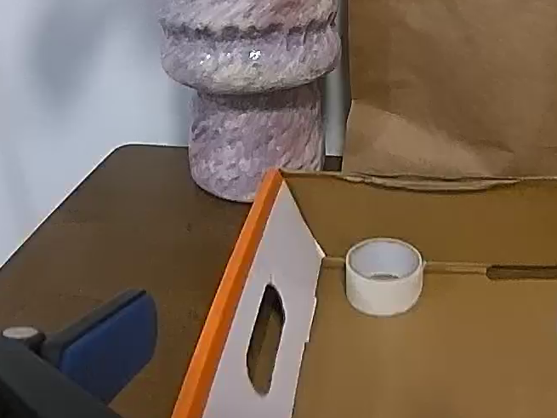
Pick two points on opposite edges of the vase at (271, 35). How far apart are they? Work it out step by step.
Real size ≈ 12.6 cm
Opposite edges: (162, 41), (338, 32)
Apparent size = √((338 − 162)² + (41 − 32)²) = 176 px
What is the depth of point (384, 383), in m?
0.310
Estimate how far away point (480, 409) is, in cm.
29.3
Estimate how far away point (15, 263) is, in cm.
39.0
